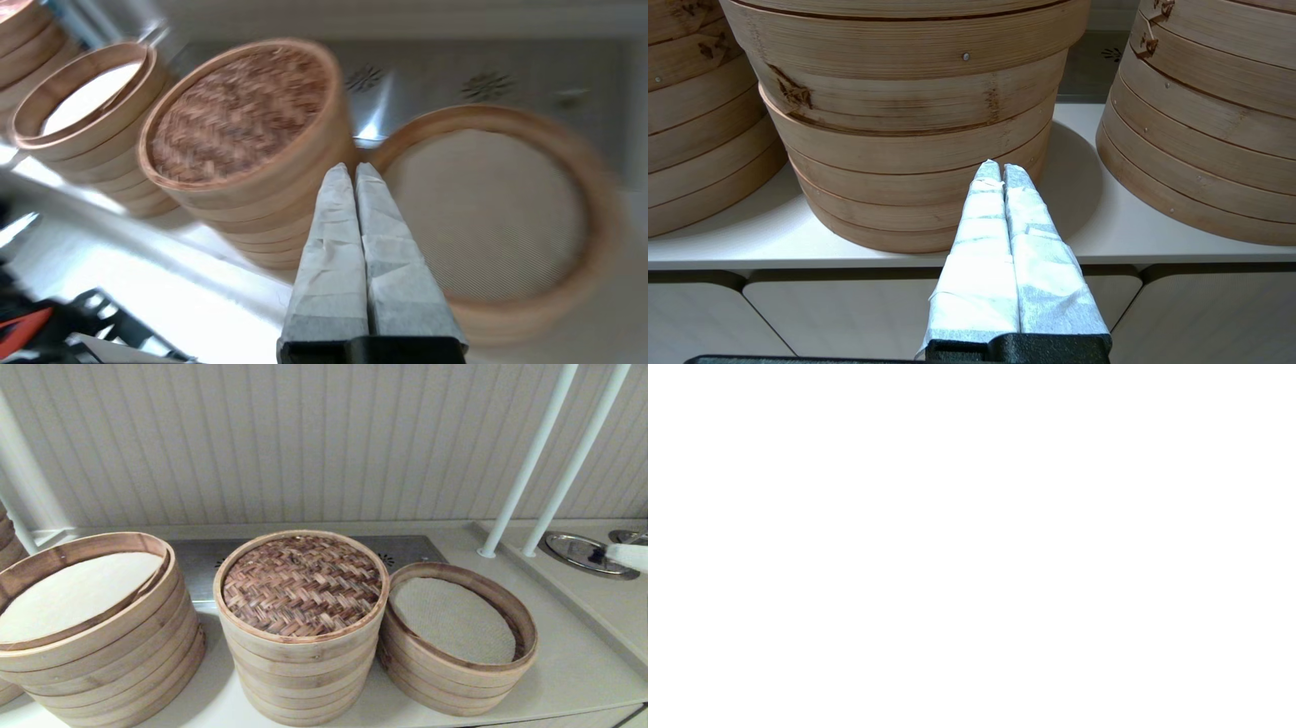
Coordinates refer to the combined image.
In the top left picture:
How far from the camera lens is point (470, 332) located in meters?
0.304

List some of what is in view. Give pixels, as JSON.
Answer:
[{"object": "low ring", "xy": [496, 217]}, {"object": "woven lid", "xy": [237, 113]}]

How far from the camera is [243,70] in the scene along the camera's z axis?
0.425m

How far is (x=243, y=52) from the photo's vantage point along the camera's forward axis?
439mm
